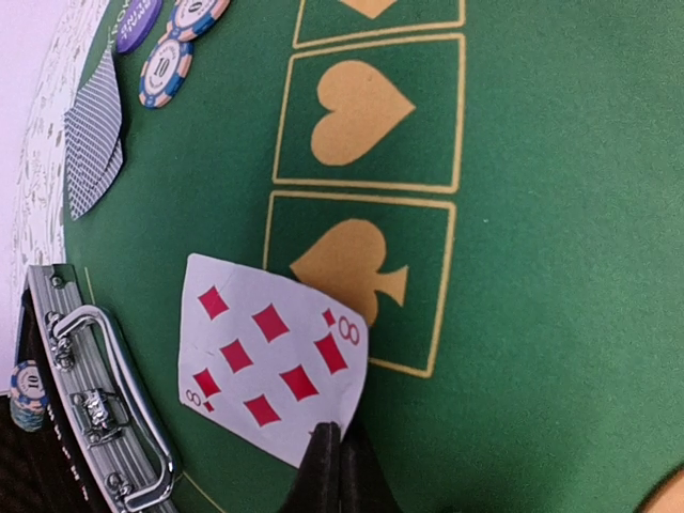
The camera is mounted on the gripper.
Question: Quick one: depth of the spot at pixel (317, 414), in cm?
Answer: 9.7

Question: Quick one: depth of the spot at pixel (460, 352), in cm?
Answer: 8.0

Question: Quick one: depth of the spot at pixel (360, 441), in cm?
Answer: 7.9

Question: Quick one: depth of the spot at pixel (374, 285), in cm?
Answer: 9.2

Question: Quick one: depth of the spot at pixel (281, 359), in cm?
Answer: 10.4

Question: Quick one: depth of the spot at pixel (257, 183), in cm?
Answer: 11.1

